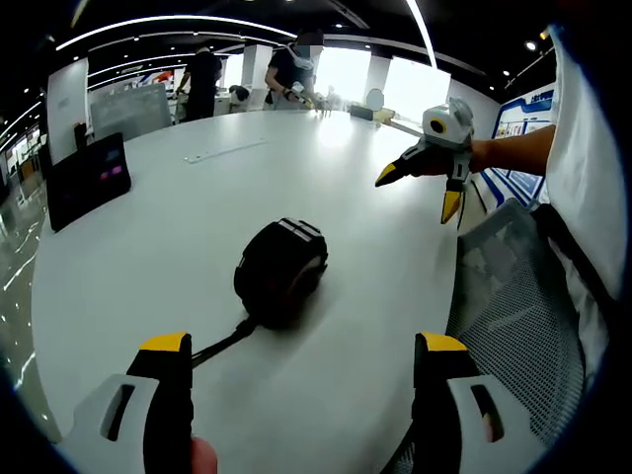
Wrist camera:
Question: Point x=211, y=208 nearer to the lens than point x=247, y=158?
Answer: Yes.

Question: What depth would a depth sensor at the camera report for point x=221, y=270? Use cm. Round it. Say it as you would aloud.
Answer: Twenty-three centimetres.

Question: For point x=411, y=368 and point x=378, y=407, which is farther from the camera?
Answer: Point x=411, y=368.

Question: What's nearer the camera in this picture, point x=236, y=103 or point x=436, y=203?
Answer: Point x=436, y=203.

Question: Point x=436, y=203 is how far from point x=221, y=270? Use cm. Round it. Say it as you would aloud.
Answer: Fifty-three centimetres.

